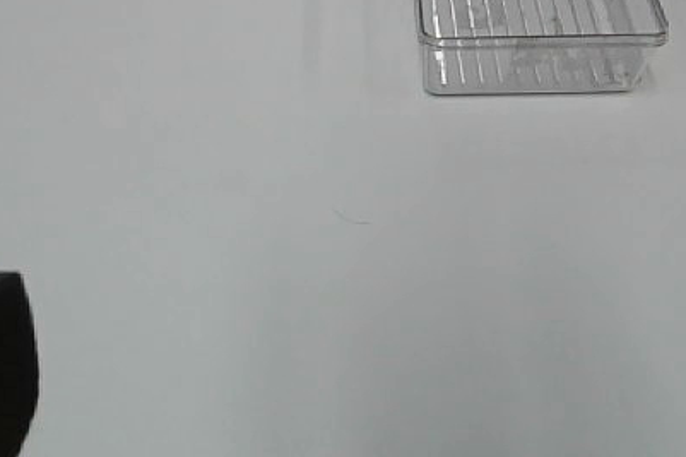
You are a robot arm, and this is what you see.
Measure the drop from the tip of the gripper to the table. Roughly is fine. about 24 cm
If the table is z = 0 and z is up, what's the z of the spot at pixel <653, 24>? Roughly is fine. about 4 cm
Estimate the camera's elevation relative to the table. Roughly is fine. about 35 cm
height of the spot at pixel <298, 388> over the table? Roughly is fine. about 0 cm
